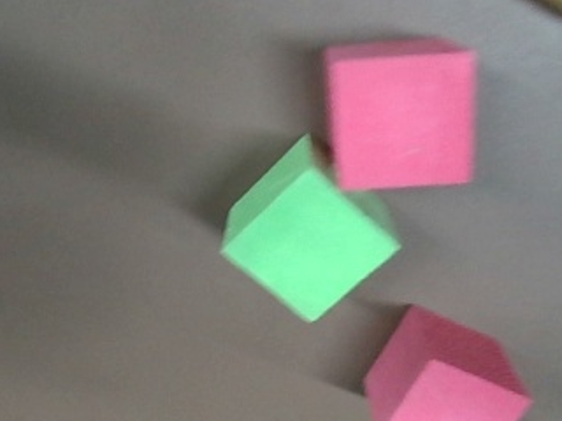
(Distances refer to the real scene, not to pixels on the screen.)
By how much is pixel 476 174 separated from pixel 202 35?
0.540 feet

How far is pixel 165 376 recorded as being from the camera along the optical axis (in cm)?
42.0

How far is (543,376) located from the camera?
1.370 feet

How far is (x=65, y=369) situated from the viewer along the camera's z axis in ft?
1.371

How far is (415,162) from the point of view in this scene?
1.027 feet

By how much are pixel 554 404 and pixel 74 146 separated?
326mm

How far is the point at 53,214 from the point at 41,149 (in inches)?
1.51

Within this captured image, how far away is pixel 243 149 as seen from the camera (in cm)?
37.1

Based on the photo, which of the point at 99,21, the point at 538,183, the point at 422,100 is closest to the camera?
the point at 422,100

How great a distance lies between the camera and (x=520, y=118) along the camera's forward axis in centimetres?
36.5

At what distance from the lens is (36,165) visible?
14.69 inches

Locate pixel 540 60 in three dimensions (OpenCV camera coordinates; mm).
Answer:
(132, -77, 355)

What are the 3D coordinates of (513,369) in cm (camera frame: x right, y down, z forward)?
(14.0, 9.6, 41.6)

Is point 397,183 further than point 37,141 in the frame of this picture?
No

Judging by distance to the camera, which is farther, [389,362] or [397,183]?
[389,362]

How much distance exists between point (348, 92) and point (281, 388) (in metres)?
0.206

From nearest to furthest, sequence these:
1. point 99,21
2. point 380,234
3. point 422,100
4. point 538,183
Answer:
point 422,100, point 380,234, point 99,21, point 538,183

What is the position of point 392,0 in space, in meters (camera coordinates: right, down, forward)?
(0.055, -0.105, 0.345)

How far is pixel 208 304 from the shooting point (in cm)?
40.3

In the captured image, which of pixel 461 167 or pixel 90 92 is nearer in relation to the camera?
pixel 461 167

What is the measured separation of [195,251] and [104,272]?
0.185ft

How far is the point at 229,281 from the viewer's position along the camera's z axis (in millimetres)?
398

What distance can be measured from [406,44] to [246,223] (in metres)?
0.116
